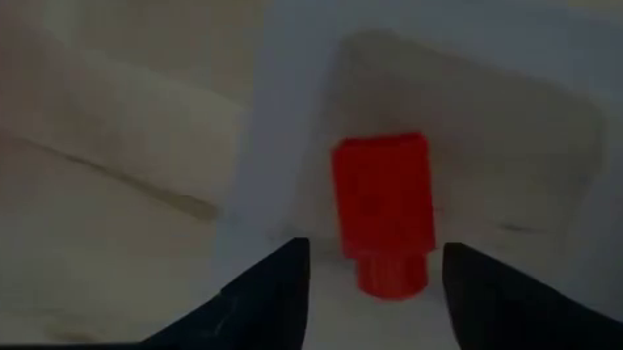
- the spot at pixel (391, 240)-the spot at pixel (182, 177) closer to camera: the spot at pixel (391, 240)
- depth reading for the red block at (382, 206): 14.6 cm
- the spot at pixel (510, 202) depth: 16.7 cm
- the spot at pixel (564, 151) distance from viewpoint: 16.0 cm
